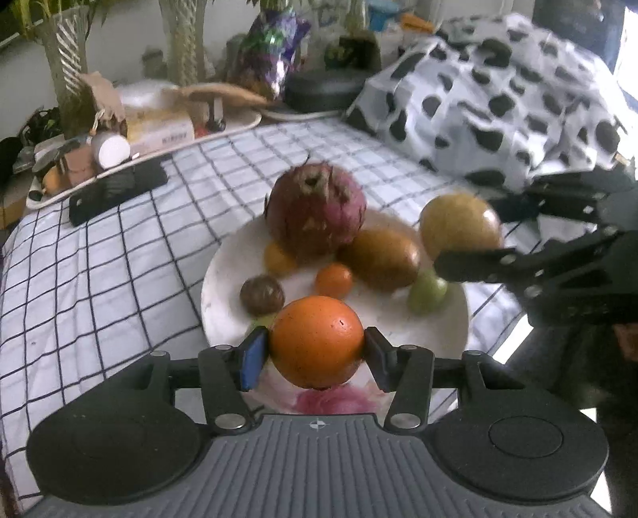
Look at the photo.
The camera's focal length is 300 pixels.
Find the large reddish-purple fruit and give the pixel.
(317,211)
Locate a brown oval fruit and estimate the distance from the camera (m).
(381,259), 0.228 m
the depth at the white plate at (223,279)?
~0.218 m.
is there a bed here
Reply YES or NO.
NO.
